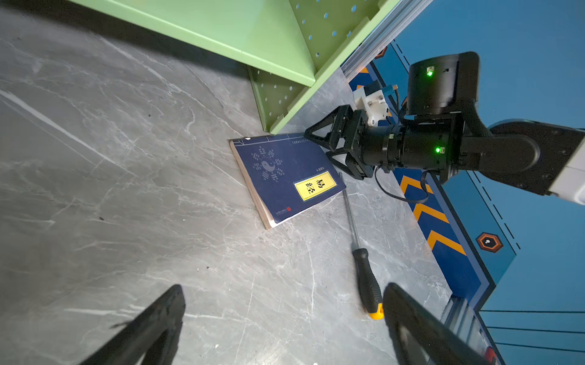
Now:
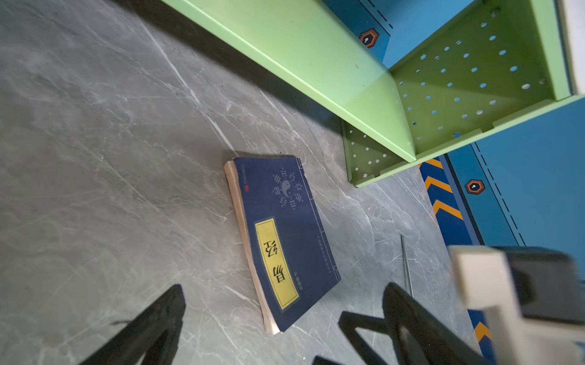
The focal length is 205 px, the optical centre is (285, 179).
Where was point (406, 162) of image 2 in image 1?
[307, 88]
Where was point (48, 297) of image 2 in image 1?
out of view
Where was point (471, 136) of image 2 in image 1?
[360, 29]
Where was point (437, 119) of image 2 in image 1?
[330, 24]
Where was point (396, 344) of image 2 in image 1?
on the gripper
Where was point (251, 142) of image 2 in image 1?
[91, 110]
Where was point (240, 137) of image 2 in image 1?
[68, 106]
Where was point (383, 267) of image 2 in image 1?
[319, 212]
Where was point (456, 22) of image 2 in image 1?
out of view
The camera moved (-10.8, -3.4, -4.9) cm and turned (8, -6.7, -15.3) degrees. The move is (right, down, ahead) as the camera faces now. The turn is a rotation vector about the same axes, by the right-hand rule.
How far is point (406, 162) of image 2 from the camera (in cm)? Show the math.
Same point in image 1: (307, 88)
Lens distortion: small, but non-square pixels can throw off triangulation
Depth ≈ 32.7 cm
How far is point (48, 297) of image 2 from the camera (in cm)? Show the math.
Same point in image 1: out of view, so can't triangulate
Depth ≈ 14.4 cm
